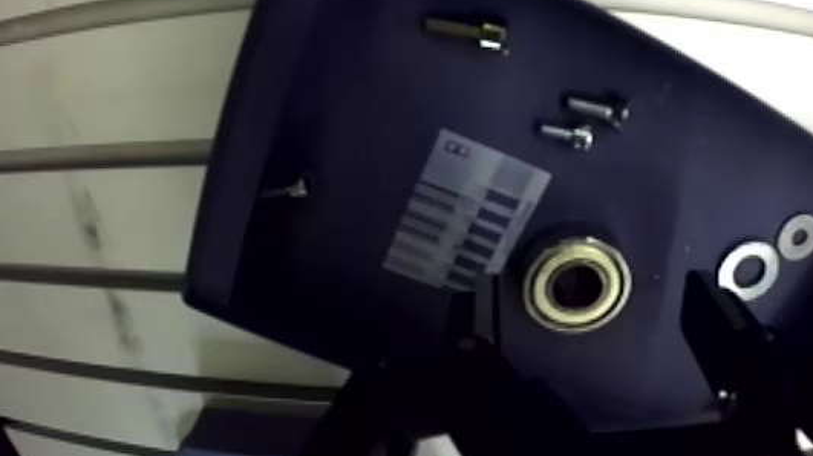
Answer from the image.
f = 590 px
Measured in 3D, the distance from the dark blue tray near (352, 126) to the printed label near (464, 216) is 44 millimeters.
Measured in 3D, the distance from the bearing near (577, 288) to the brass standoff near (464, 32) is 86 millimeters.
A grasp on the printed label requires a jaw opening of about 36 millimeters.
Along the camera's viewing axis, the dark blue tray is 167 millimeters out.
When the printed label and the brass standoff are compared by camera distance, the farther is the printed label.
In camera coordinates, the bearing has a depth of 185 millimeters.
